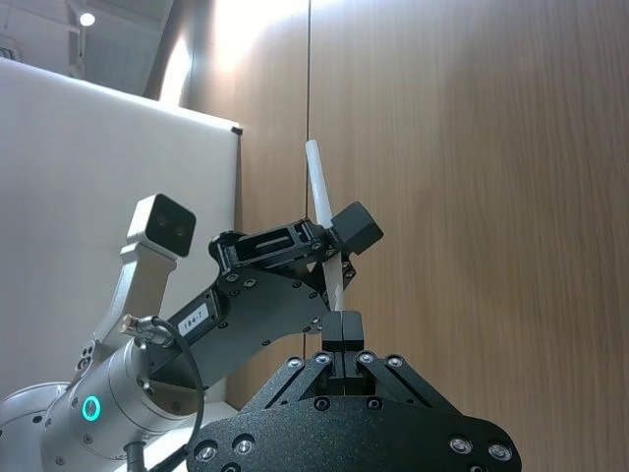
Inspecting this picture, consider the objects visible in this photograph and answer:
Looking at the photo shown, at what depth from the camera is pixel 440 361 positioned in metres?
0.383

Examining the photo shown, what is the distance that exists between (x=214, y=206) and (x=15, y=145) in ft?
1.353

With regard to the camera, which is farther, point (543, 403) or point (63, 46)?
point (63, 46)

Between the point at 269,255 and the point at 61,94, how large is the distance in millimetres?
831

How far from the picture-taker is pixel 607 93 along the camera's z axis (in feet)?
0.905

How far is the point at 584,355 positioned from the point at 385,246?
23.9 cm

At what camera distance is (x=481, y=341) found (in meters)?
0.345

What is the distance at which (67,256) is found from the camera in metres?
0.783

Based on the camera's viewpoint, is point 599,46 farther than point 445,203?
No

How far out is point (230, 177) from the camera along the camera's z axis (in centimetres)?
99.3

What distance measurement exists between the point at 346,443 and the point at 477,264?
0.289 m

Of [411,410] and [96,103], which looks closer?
[411,410]

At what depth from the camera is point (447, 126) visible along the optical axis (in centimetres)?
40.8

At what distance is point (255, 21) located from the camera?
966 millimetres

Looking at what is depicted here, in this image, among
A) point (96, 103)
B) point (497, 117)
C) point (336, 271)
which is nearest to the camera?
point (336, 271)

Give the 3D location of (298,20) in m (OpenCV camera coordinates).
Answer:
(-0.036, -0.426, 0.757)

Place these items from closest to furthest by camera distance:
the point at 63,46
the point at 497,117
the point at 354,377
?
the point at 354,377 → the point at 497,117 → the point at 63,46

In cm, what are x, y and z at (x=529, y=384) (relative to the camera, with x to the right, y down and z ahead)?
(17.0, 11.9, 30.5)

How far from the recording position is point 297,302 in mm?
229

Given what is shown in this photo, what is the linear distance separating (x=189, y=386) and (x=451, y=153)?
0.324 m

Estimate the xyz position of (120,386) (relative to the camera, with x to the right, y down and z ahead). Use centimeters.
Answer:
(-11.9, 9.2, 23.2)

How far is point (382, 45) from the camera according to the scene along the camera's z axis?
1.709 feet

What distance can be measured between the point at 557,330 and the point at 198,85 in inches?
57.10
